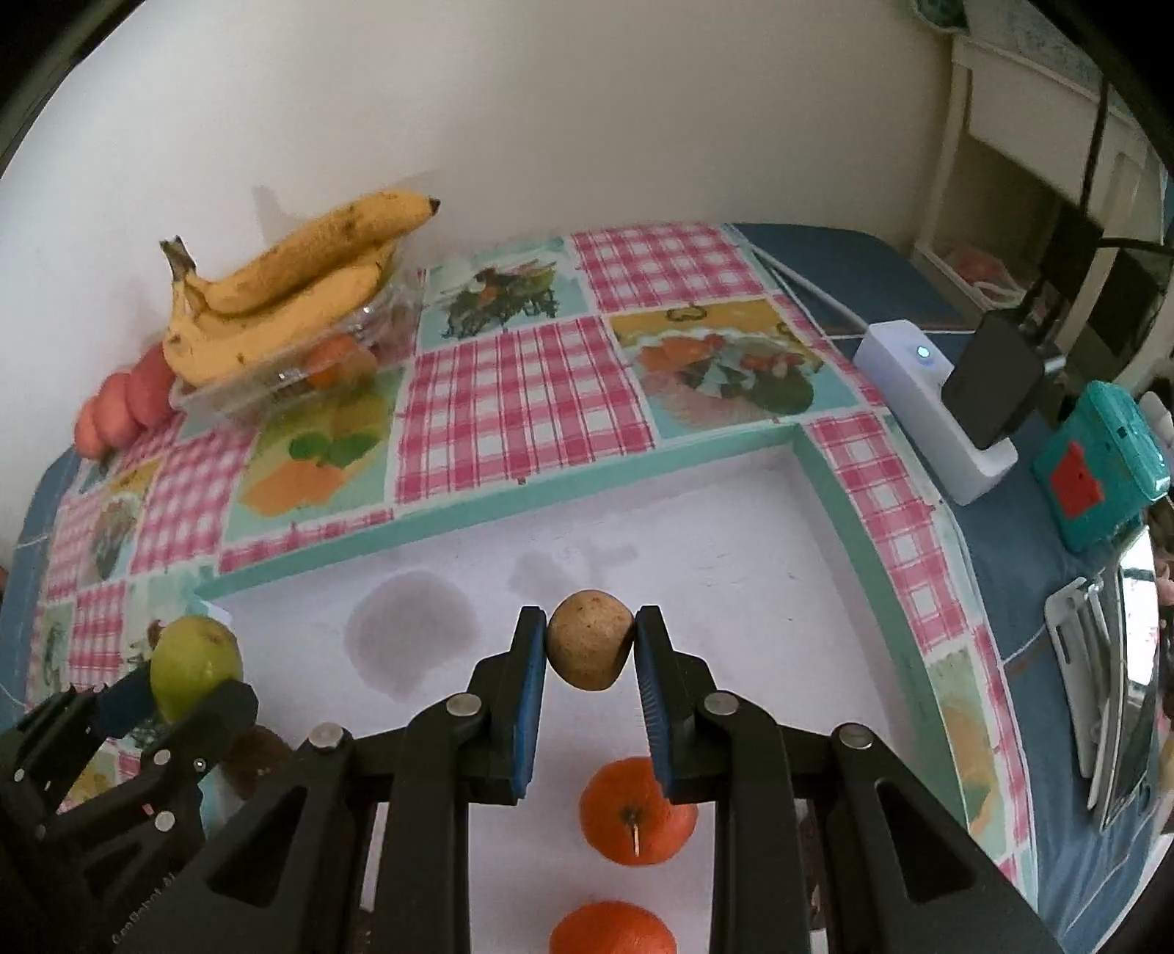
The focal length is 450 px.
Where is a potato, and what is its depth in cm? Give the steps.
Pixel: (588, 634)
Endpoints: (573, 684), (604, 592)
Apparent span = √((604 − 573)² + (684 − 592)²) = 97 px
Real span ≈ 2.4 cm
Distance from the camera = focal length × real span / apparent span = 450 × 2.4 / 97 = 11.1 cm
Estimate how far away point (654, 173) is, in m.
0.285
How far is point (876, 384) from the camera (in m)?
0.209
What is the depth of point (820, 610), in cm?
15.0
